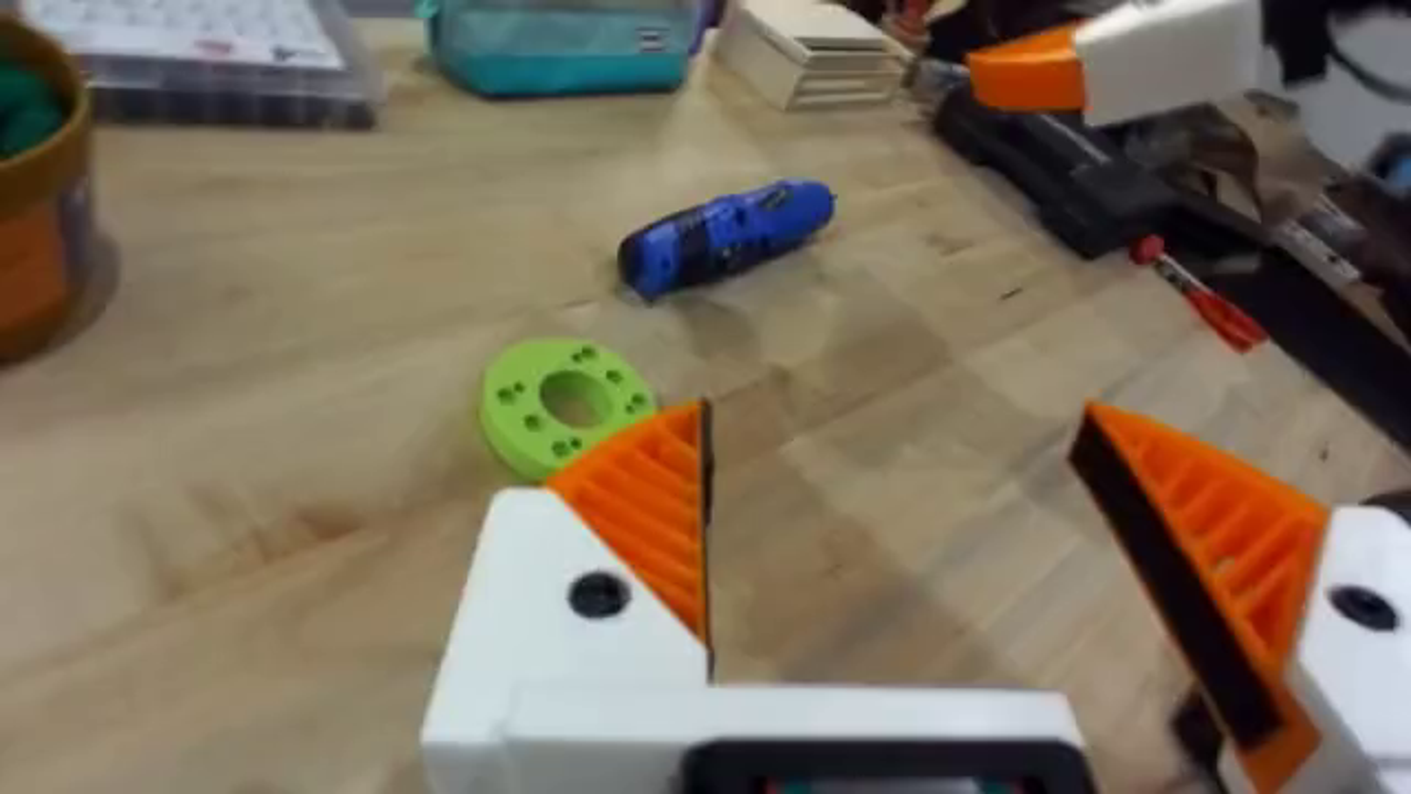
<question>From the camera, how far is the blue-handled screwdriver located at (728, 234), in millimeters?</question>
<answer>roughly 521 mm</answer>
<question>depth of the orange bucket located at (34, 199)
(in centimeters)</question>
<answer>roughly 27.9 cm</answer>
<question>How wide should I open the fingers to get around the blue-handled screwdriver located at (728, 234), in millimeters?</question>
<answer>roughly 52 mm</answer>
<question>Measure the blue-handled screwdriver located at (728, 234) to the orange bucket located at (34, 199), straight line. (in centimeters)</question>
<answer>roughly 35.1 cm</answer>
